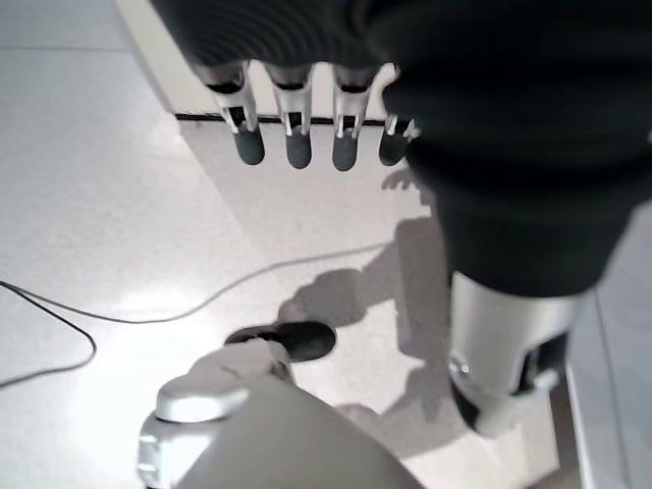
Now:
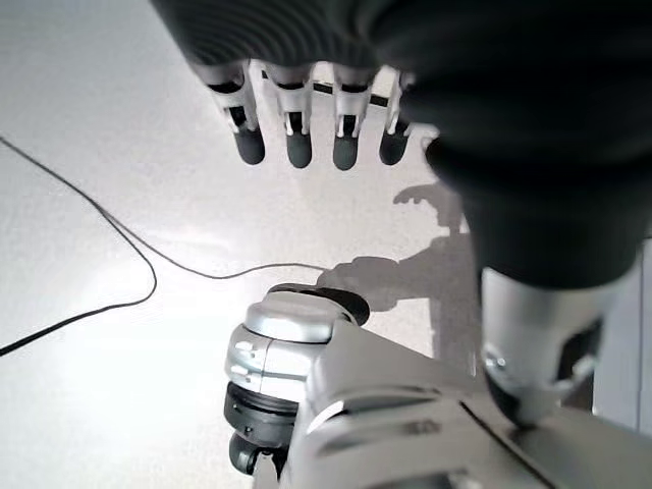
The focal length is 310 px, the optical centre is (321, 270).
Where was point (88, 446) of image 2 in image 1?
out of view
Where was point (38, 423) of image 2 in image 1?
out of view
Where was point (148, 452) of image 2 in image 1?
out of view
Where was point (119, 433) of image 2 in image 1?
out of view
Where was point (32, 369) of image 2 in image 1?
out of view
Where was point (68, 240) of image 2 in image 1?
out of view
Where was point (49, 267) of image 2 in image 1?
out of view
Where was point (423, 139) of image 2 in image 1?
hidden
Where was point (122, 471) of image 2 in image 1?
out of view
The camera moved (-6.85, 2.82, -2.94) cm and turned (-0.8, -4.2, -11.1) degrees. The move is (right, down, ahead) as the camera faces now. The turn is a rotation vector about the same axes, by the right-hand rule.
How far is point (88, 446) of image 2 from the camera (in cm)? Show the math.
Same point in image 1: out of view, so can't triangulate
Depth by eye ≈ 51.6 cm
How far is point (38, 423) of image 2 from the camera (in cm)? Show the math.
Same point in image 1: out of view, so can't triangulate
Depth by eye ≈ 51.4 cm
